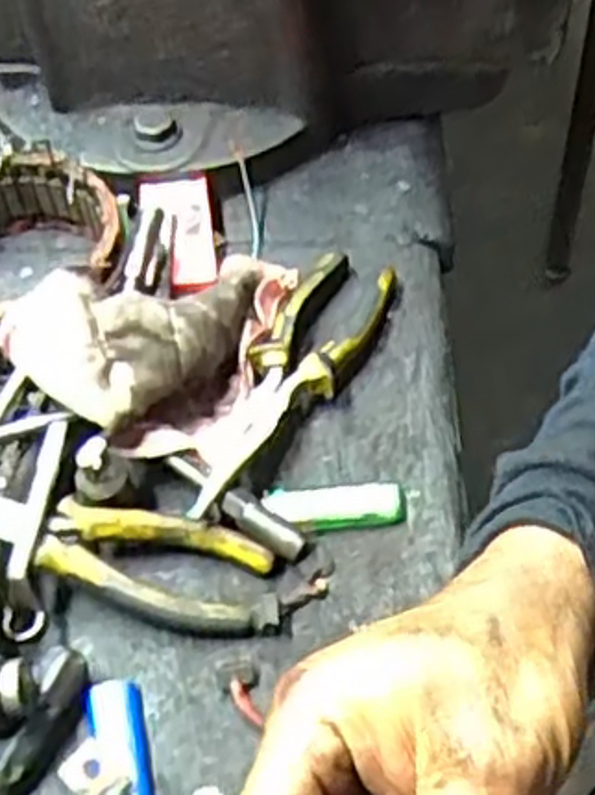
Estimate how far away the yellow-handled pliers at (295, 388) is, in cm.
63.0
